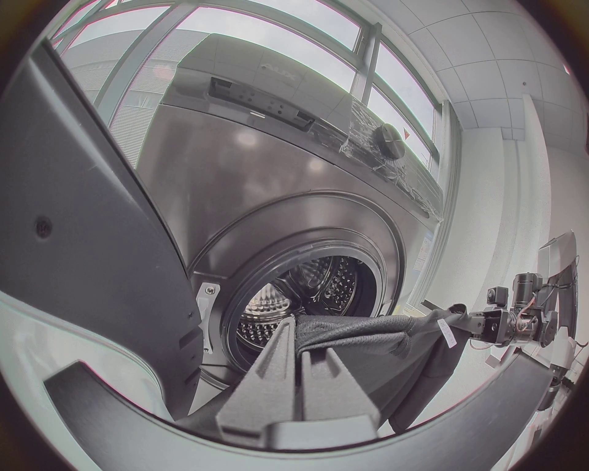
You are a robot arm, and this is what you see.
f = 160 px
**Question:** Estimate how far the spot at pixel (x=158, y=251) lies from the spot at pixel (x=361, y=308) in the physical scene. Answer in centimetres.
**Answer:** Estimated: 39.6 cm.

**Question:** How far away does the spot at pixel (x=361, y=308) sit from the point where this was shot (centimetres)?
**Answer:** Close to 34.3 cm.

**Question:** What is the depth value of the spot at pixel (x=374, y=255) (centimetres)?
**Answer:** Looks like 26.6 cm.

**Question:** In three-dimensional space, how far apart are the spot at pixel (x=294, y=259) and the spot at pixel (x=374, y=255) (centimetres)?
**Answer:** They're about 15.5 cm apart.

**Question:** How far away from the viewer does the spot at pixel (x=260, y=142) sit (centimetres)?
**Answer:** Its depth is about 15.1 cm.

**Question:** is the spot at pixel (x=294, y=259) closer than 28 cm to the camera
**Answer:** Yep

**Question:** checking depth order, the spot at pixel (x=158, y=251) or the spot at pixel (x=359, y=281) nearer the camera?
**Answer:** It looks like the spot at pixel (x=158, y=251) is nearer.

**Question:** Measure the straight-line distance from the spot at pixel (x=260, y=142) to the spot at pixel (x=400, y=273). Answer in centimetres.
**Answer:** Somewhere around 37.1 cm.

